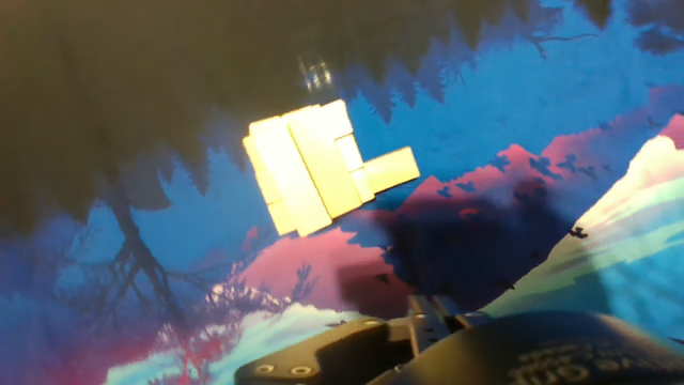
sensor-to-point 481,255 distance - 431 mm
point 618,274 depth (from camera) - 438 mm
point 432,259 distance from lens - 430 mm
straight-line distance point 432,259 to point 231,34 - 258 mm
camera depth of point 492,124 - 417 mm
viewer distance to point 231,34 - 402 mm
point 48,82 distance from lens - 403 mm
